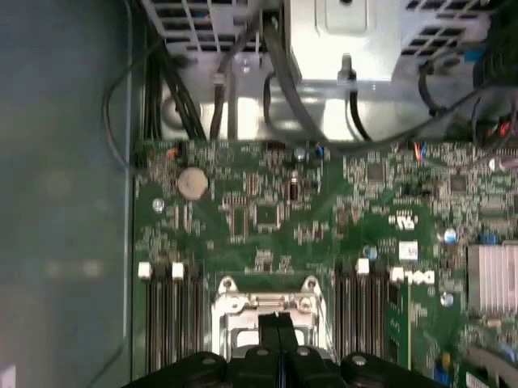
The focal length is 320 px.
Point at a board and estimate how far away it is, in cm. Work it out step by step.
Pixel: (382, 224)
Edges: (134, 261), (467, 264)
Size in pixels = sqrt((467 - 134)**2 + (264 - 261)**2) = 333 px
Actual size ~ 22.6 cm
Distance from the camera = focal length * actual size / size in pixels = 320 * 22.6 / 333 = 21.7 cm
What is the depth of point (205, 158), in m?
0.216
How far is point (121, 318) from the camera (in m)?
0.199
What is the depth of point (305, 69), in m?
0.137
